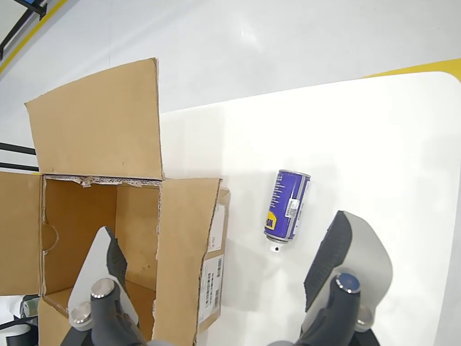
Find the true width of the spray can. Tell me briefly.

4.2 centimeters, roughly.

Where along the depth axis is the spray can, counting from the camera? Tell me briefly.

That's 29.1 centimeters.

